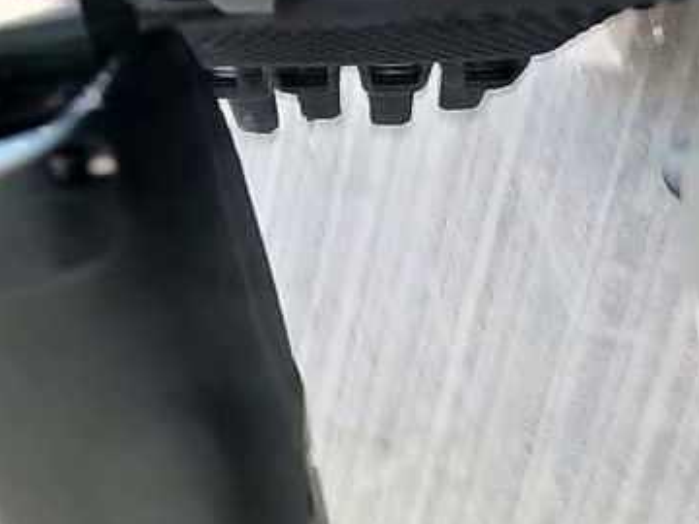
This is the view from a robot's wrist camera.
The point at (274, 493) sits 6.5 cm from the camera.
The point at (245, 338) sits 6.1 cm from the camera.
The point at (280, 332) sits 7.3 cm from the camera.
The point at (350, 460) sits 72.2 cm from the camera.
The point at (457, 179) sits 64.0 cm from the camera.
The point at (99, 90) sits 4.9 cm from the camera.
